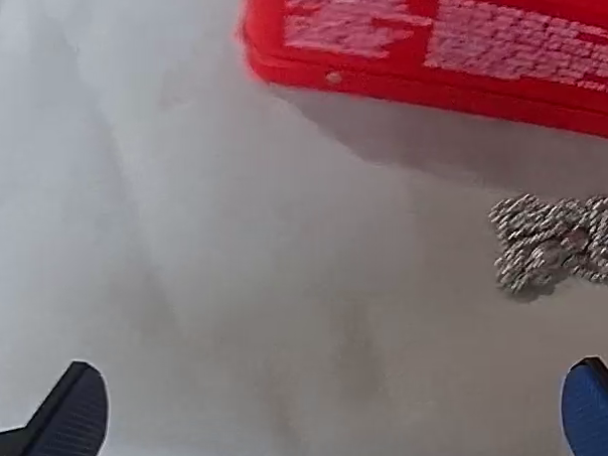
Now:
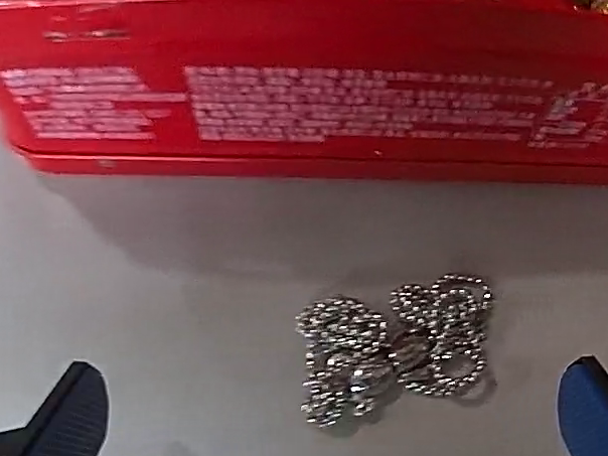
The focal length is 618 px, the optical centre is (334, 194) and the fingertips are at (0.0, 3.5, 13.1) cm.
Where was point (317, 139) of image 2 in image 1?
[512, 77]
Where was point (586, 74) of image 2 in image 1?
out of view
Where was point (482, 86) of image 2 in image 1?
out of view
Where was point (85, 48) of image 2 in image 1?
out of view
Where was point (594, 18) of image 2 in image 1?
out of view
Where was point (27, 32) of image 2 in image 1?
out of view
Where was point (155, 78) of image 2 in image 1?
[417, 1]
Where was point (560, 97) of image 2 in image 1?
out of view
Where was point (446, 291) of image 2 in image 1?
[599, 204]
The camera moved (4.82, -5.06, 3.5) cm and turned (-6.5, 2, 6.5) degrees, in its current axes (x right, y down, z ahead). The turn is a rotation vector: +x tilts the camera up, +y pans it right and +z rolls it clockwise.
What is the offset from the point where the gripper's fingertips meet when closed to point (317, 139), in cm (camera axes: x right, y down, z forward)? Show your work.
Match in image 1: (512, 77)
Lens distortion: small
Corrected for the turn = (512, 77) rotated by (6.5, -2, -6.5) degrees = (475, -15)
Parallax in x = 475 − 317 = 158 px
Pixels from centre = 475 − 334 = 141 px
Depth = (focal length × move right − pixels from centre × move ahead) / parallax = (618 × 4.82 − 141 × 3.5) / 158 = (2978.76 − 493.5) / 158 = 2485.26 / 158 = 15.7 cm
Right of the camera = (x − centre x) × depth / focal length = (317 − 334) × 15.7 / 618 = -0.4 cm
Down from the camera = (y − centre y) × depth / focal length = (139 − 194) × 15.7 / 618 = -1.4 cm
From the fingertips = (right, down, depth) − fingertips = (-0.4, -1.4, 15.7) − (0.0, 3.5, 13.1) = (-0.4, -4.9, 2.6) cm
Between the fingers? no
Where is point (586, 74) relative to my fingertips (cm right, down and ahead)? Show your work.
Match in image 1: out of view, so can't triangulate
Estimated depth ≈ 12.6 cm
Right of the camera ≈ 5.5 cm
Down from the camera ≈ -2.6 cm
From the fingertips = (right, down, depth) − fingertips = (5.5, -2.6, 12.6) − (0.0, 3.5, 13.1) = (5.5, -6.1, -0.5) cm
Between the fingers? no
